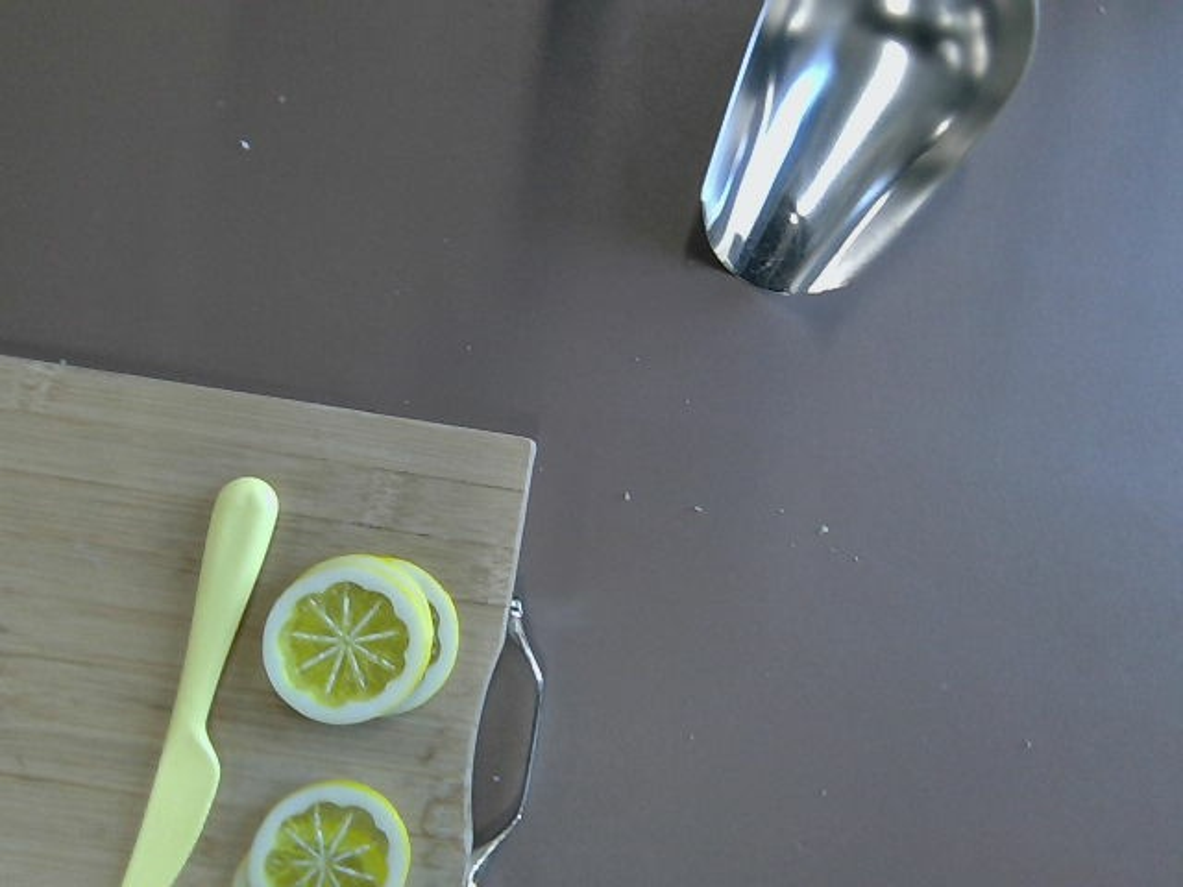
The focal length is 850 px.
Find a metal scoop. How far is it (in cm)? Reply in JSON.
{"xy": [864, 97], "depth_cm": 32.2}
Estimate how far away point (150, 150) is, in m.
0.34
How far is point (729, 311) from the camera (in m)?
0.34
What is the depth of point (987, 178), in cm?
34.9
